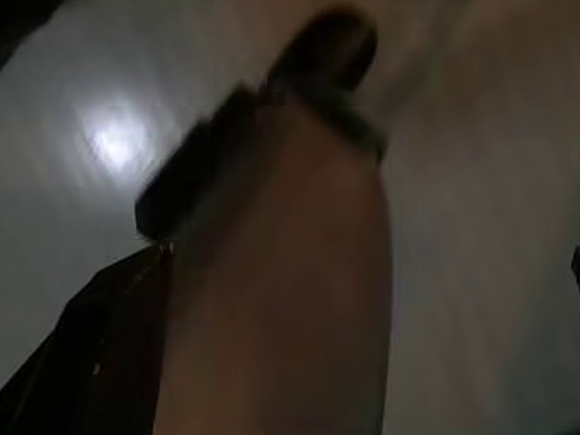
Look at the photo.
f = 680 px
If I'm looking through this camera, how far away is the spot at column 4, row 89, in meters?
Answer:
Around 0.636 m
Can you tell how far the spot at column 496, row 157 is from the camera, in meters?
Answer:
Around 0.659 m
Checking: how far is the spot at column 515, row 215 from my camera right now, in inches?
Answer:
Around 26.4 in
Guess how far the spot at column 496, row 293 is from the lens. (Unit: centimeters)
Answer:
Around 68.6 cm
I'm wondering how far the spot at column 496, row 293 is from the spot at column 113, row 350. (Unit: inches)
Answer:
Around 25.4 in
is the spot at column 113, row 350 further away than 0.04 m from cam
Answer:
Yes
